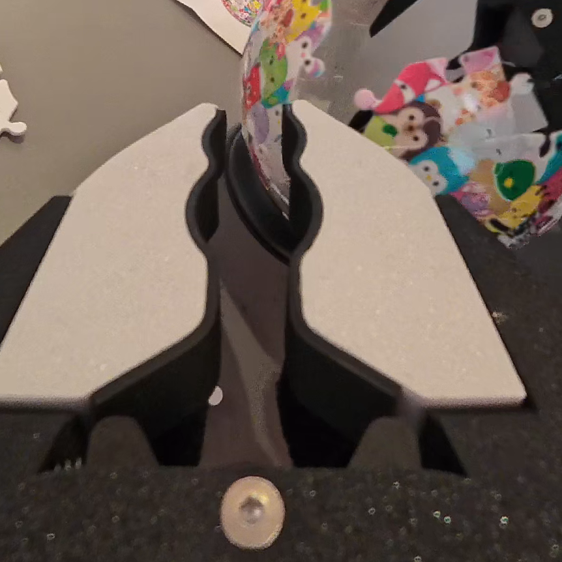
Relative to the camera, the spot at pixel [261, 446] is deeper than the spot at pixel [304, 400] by 10.0 centimetres.
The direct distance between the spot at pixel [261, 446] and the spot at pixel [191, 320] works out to 11.7 centimetres.
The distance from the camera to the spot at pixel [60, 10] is 20.8 centimetres.
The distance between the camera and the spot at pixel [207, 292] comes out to 7.8 centimetres.
